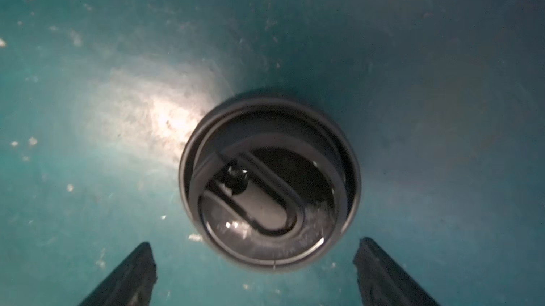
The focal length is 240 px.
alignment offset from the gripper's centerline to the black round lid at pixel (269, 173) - right: 0.9 cm / up: 2.3 cm
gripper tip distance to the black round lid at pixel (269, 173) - 3.4 cm
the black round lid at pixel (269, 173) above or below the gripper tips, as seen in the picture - above
